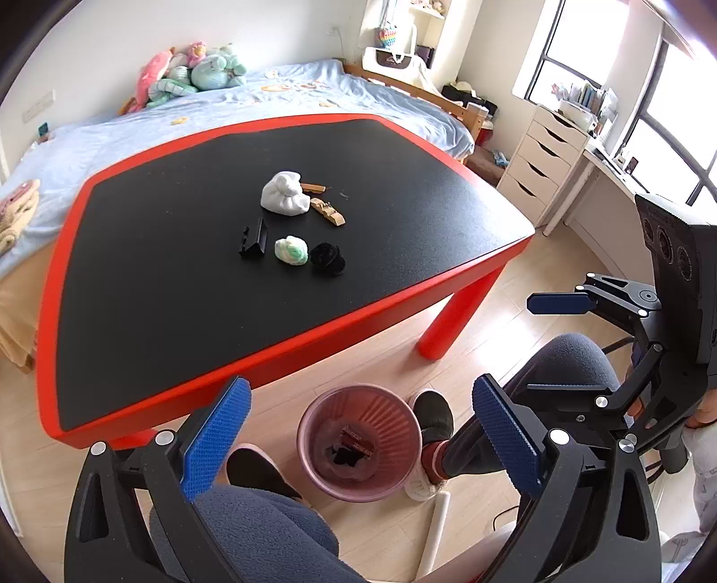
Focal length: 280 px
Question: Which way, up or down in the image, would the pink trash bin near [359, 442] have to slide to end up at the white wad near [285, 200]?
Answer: up

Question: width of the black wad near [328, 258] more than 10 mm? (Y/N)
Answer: Y

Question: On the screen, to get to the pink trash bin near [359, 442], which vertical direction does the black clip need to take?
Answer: down

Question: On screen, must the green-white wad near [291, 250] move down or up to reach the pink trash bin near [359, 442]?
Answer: down

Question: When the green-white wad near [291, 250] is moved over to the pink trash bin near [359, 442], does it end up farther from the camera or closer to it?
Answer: farther

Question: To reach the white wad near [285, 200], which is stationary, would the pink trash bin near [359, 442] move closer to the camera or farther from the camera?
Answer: closer

